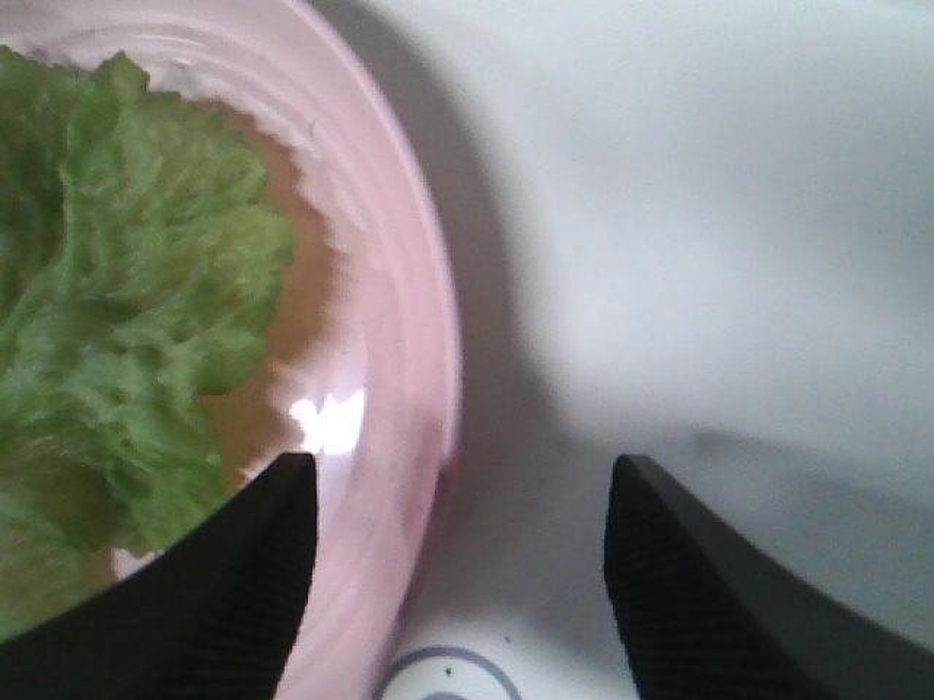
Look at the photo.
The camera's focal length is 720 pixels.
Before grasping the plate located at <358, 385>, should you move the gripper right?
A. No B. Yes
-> A
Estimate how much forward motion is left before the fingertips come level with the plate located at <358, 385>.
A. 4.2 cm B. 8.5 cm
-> A
